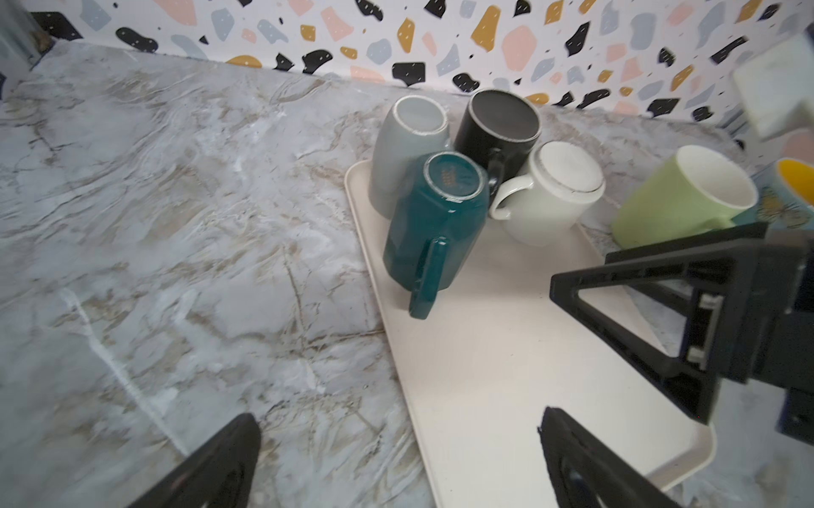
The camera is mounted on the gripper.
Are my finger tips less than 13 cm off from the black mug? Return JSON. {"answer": false}
